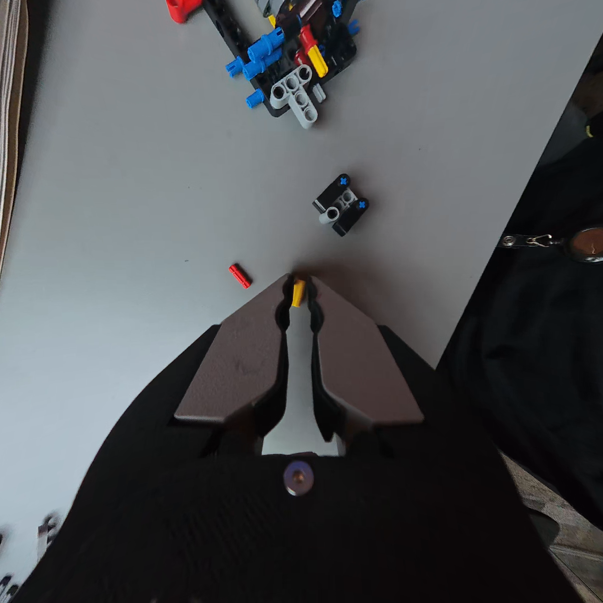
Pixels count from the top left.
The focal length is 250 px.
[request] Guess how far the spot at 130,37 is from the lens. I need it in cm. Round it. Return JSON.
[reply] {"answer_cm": 12}
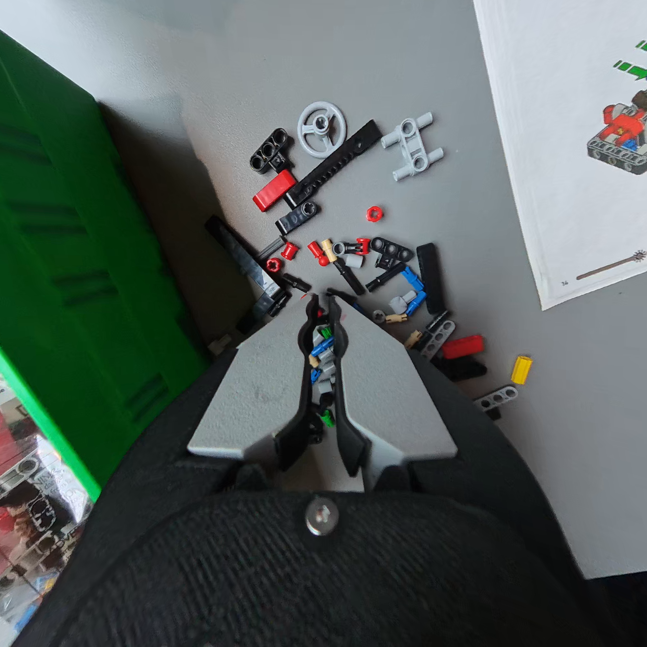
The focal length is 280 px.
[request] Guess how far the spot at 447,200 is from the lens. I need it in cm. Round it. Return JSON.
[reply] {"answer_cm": 14}
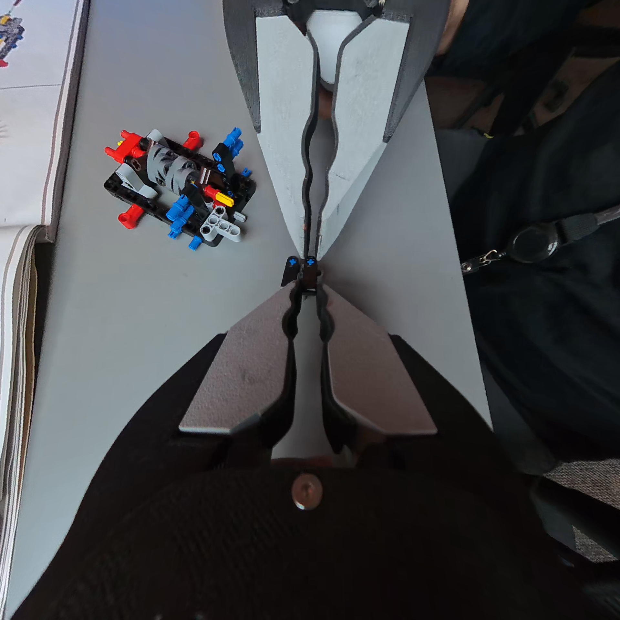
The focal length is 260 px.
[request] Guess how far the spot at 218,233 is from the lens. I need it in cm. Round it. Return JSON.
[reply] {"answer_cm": 17}
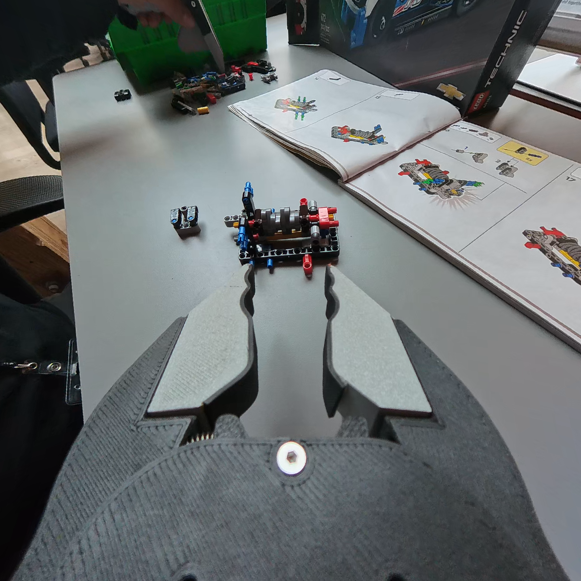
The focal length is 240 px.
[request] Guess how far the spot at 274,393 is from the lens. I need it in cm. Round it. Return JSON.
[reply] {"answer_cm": 16}
